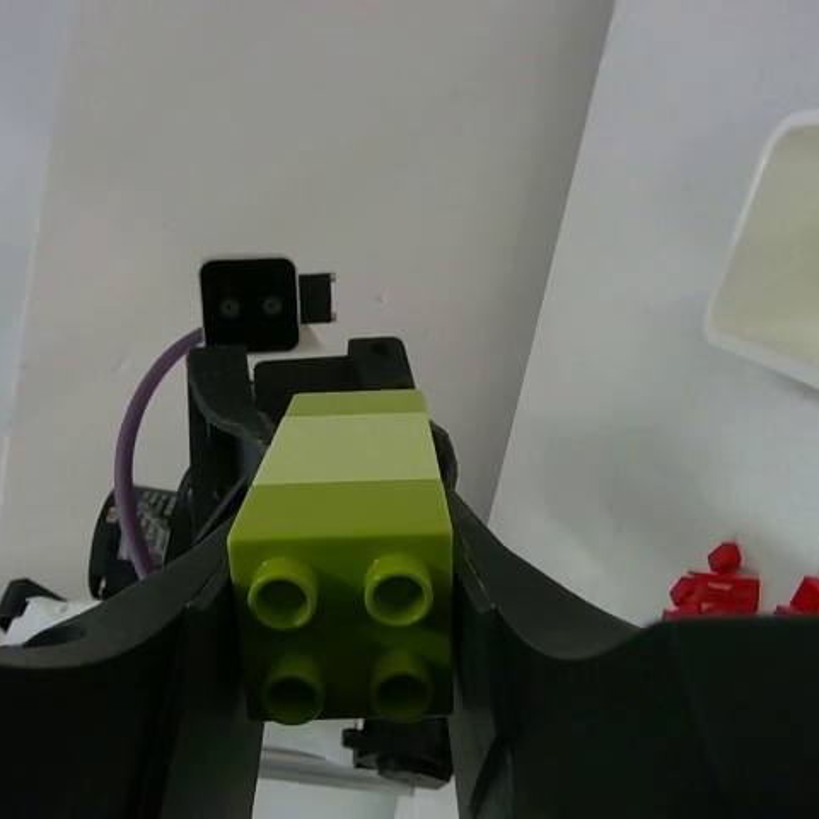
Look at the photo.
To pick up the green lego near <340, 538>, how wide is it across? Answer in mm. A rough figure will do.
About 31 mm, judging by the image.

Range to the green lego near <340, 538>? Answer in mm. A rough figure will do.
Around 92 mm.

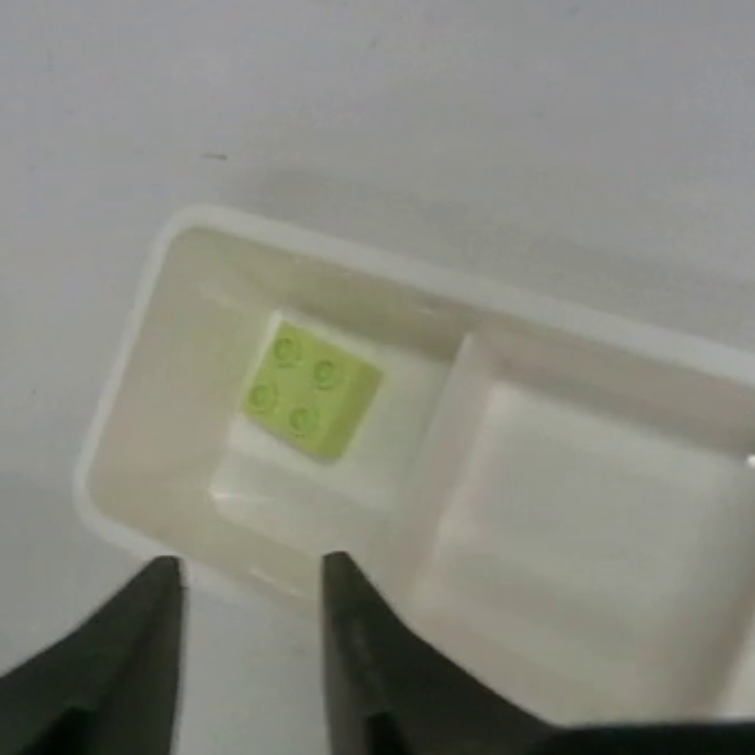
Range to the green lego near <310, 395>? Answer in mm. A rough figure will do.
Around 266 mm.

